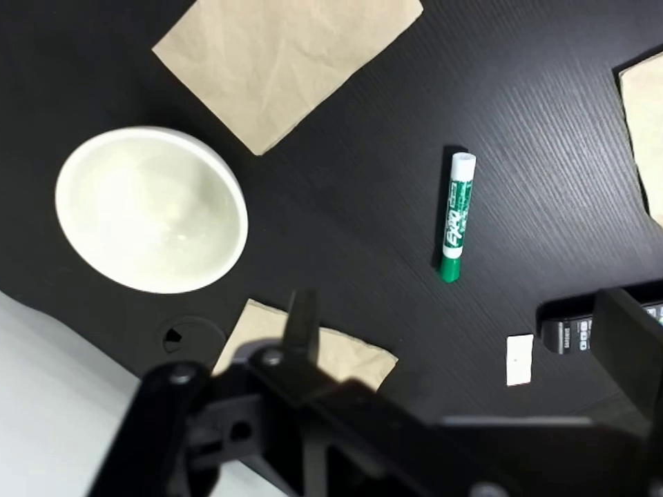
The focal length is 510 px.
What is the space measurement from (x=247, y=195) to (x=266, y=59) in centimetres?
11.0

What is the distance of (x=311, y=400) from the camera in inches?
3.67

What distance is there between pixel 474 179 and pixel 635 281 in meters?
0.208

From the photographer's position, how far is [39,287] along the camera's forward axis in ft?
1.546

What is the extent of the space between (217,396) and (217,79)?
313mm

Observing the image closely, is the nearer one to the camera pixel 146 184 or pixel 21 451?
pixel 146 184

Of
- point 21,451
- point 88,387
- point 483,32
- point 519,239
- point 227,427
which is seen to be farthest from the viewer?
point 88,387

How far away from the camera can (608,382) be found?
55.4cm

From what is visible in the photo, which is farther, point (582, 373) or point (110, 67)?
point (582, 373)

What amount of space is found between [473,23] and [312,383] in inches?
13.14

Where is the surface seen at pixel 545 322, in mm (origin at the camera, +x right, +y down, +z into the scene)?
(213, 74, 494)

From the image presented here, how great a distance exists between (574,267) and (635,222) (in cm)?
6.6

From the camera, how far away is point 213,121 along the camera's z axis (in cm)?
39.3

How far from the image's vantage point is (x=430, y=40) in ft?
1.194

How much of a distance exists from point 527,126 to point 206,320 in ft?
1.104

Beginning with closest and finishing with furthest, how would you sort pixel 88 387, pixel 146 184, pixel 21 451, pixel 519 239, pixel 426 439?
pixel 426 439 → pixel 146 184 → pixel 519 239 → pixel 21 451 → pixel 88 387

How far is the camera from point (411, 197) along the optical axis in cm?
42.9

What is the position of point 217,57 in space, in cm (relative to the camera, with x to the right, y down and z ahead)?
(-8.1, -13.7, 36.9)

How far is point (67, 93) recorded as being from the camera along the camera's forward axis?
38.2 centimetres

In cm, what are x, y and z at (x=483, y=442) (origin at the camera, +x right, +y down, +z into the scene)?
(2.7, 3.4, 8.8)

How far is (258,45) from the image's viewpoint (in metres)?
0.364

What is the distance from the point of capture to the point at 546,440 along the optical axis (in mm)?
89

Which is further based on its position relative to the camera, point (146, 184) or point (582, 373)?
point (582, 373)
